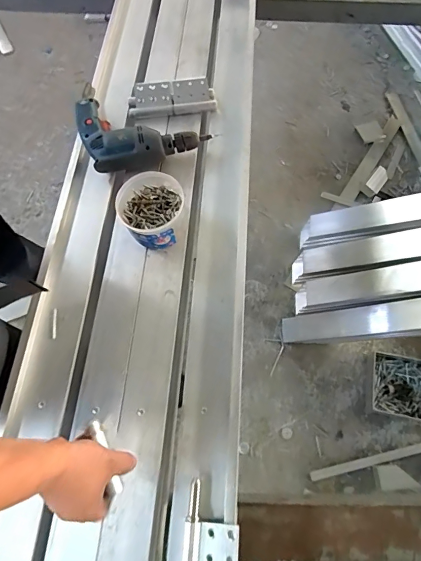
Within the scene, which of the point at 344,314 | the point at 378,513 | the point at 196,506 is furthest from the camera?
the point at 344,314

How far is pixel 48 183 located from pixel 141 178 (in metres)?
0.927

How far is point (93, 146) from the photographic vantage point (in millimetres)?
777

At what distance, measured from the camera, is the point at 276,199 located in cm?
137.2

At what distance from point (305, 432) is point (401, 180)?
957 mm

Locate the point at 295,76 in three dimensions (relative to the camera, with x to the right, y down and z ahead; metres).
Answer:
(0.364, -0.871, 1.524)

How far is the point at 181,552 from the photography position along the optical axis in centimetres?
58.8

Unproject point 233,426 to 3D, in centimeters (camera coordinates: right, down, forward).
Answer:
(3.9, 21.6, 64.1)

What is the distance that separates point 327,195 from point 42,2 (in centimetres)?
115.7

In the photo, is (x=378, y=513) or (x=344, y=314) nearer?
(x=378, y=513)

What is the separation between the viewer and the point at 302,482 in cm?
109.9

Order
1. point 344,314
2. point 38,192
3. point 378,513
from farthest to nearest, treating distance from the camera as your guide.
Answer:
point 38,192
point 344,314
point 378,513

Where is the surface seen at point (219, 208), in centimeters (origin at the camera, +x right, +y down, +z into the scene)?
(1.9, -14.6, 76.1)

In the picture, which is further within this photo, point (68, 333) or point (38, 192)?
point (38, 192)

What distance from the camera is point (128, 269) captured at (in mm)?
733

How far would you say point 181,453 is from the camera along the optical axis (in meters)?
0.631

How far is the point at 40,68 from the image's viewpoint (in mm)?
1654

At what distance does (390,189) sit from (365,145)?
0.196m

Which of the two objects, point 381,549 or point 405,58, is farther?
point 405,58

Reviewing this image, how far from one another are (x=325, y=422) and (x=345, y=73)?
1.353 m

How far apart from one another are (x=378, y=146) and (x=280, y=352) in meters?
0.875

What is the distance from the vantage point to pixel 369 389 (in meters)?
1.138

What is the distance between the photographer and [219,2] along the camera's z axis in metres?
0.956
